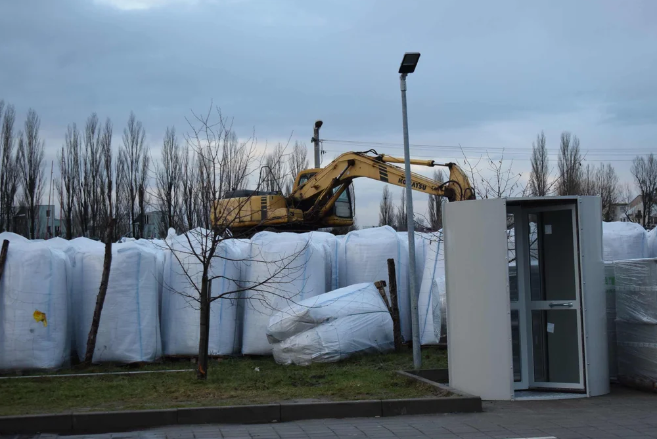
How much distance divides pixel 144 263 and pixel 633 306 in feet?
28.3

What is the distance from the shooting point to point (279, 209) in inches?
785

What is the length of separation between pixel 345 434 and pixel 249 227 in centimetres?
1341

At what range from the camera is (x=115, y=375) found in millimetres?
12089

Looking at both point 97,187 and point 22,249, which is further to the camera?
point 97,187

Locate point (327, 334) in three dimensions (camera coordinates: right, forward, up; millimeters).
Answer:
(-18, 13221, -2119)

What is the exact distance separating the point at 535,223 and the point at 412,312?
2757 mm

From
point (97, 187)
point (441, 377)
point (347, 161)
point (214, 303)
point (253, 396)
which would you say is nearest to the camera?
point (253, 396)

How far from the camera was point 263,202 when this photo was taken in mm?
20192

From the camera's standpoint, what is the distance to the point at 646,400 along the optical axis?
29.6ft

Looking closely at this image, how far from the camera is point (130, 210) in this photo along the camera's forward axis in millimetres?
40015

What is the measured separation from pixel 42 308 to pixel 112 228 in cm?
190

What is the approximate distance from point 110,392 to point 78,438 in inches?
102

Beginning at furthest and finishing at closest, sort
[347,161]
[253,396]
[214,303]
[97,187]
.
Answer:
[97,187]
[347,161]
[214,303]
[253,396]

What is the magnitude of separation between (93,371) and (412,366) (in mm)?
5593

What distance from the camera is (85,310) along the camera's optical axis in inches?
546

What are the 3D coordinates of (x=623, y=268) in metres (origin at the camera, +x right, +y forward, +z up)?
(4.13, 10.08, -0.68)

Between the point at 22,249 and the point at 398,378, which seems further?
the point at 22,249

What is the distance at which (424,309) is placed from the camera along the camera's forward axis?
14617 mm

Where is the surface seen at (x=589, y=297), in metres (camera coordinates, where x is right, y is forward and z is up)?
(3.34, 9.20, -1.00)

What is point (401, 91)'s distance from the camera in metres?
12.3

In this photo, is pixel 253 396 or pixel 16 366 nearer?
pixel 253 396

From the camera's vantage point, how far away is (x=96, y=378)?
11873 mm
